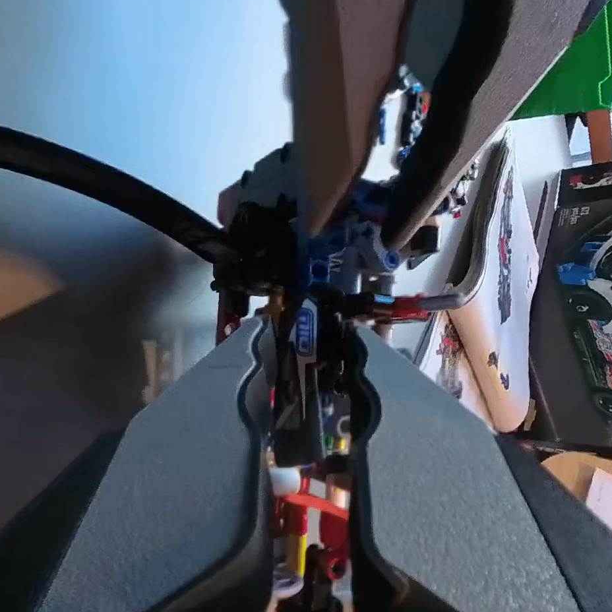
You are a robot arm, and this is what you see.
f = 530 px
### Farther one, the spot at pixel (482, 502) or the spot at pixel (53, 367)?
spot at pixel (53, 367)

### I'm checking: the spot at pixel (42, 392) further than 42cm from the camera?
no

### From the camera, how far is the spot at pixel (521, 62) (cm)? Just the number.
13.3

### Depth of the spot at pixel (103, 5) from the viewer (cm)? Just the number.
21.1

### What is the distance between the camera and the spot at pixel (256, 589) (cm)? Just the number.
6.7

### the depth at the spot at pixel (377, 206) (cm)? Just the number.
15.6

